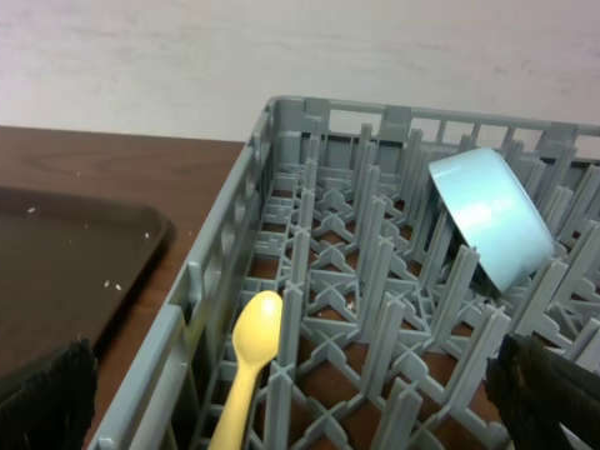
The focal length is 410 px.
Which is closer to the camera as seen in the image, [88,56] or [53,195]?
[53,195]

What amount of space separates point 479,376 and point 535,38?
1.607 feet

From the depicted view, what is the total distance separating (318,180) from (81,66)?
366 millimetres

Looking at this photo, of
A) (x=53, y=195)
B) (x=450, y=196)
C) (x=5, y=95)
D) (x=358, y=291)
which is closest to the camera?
(x=450, y=196)

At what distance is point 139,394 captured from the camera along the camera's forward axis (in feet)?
0.498

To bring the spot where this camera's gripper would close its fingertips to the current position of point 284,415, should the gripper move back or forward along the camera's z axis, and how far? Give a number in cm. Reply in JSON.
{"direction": "forward", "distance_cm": 8.3}

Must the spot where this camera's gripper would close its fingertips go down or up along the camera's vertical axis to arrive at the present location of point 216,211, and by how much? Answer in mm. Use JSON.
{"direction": "up", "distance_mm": 43}

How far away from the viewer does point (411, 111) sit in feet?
1.549

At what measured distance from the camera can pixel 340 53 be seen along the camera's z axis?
539 millimetres

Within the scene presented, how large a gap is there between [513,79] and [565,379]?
23.14 inches

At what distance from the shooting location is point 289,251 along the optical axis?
1.246ft

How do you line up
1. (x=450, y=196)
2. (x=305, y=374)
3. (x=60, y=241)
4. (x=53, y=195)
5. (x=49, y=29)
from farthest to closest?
(x=49, y=29) > (x=53, y=195) > (x=60, y=241) > (x=450, y=196) > (x=305, y=374)

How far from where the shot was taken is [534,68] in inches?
21.67

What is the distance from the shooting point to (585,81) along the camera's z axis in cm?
55.9

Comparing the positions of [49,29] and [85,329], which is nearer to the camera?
[85,329]

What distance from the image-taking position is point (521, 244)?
0.936ft

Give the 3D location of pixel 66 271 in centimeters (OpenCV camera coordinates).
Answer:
(-20.0, 4.0, 34.0)

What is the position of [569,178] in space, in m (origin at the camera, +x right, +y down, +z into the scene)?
(0.322, -0.056, 0.491)

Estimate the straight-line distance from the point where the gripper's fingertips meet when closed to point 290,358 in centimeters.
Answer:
14.9

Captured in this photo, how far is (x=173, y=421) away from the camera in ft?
0.638

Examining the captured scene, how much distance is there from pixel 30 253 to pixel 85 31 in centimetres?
32.7

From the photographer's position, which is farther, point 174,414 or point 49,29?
point 49,29

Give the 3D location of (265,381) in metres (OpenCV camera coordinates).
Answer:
(-0.022, 0.098, 0.253)

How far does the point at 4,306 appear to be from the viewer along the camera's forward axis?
0.300 m

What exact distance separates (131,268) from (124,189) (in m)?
0.154

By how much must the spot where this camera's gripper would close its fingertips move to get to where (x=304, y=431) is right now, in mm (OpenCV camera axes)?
(6, 85, 140)

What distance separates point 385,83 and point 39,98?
1.617 ft
